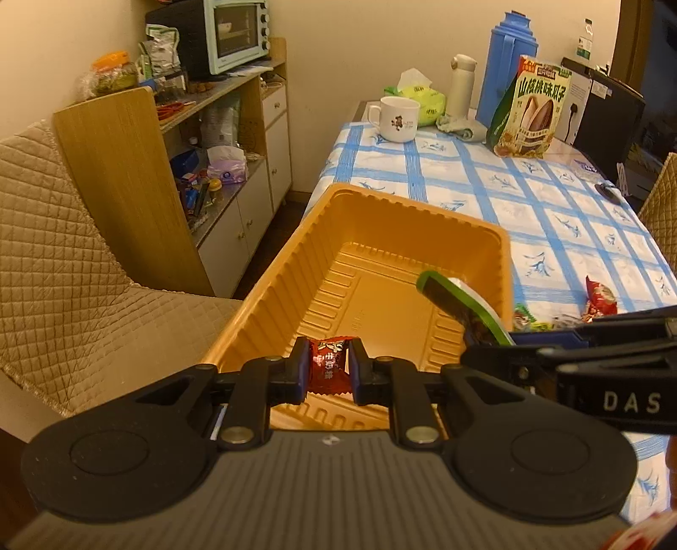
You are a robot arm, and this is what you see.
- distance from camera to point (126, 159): 623 mm
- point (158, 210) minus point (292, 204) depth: -939 mm
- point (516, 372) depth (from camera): 124 mm
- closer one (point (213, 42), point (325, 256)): point (325, 256)
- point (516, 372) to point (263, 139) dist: 1241 mm
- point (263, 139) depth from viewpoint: 1172 mm
